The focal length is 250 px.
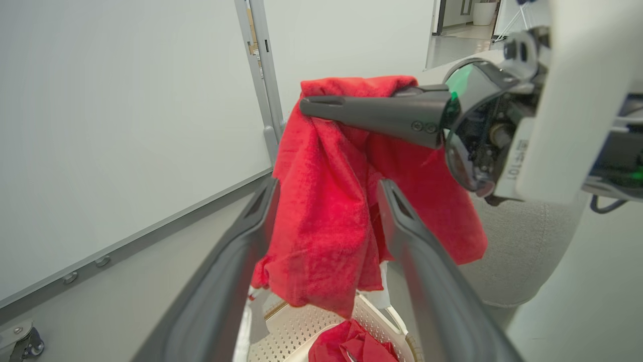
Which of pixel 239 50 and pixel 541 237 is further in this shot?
pixel 239 50

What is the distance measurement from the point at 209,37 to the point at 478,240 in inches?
28.83

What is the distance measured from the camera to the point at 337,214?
129mm

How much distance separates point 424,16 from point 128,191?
4.568 feet

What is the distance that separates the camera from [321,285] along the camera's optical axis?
118 mm

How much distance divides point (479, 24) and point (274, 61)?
5.168 m

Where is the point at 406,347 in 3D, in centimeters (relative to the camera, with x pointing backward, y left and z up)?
(-36.9, -12.8, -26.7)

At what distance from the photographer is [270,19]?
0.708 metres

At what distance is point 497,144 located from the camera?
94 mm

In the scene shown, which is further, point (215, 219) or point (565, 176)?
point (215, 219)

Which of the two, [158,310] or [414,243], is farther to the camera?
[158,310]

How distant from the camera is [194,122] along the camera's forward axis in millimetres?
681

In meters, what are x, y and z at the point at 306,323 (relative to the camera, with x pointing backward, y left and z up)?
(-0.461, 0.030, -0.284)

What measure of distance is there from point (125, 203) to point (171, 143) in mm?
202

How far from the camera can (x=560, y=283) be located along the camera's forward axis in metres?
0.546

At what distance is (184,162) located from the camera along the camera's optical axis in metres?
0.704

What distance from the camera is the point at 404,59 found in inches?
46.93

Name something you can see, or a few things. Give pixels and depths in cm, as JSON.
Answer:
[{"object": "garment", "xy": [321, 225], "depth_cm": 12.6}]
